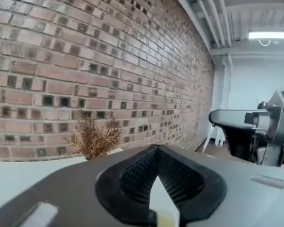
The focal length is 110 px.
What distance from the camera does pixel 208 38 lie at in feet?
5.848

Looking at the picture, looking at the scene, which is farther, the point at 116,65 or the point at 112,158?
the point at 116,65

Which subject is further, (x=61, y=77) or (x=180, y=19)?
(x=180, y=19)

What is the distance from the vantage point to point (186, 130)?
1.489 meters

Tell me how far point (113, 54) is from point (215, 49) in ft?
8.645

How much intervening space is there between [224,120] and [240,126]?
29mm

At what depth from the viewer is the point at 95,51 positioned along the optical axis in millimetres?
470

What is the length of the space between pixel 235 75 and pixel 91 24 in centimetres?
319.9

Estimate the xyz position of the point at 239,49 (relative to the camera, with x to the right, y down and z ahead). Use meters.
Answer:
(2.192, -1.394, 1.540)

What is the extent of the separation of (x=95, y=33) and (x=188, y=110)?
1.385 m

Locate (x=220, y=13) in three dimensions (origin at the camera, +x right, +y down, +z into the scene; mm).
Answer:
(1240, -1580, 952)

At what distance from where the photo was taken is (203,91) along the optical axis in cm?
185.7

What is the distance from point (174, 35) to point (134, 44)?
23.70 inches

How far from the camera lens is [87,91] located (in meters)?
0.502

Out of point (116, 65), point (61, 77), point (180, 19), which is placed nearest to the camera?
point (61, 77)

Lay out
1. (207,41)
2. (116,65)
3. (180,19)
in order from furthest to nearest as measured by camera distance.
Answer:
(207,41), (180,19), (116,65)

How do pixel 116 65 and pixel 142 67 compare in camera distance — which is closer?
pixel 116 65

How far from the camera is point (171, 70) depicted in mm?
957

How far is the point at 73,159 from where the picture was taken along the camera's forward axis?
19.63 inches

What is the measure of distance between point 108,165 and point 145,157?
32mm

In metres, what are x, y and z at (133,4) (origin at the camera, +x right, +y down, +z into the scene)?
(-0.087, -0.732, 0.503)

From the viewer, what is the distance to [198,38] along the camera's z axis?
1.389m

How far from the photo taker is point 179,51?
1011mm
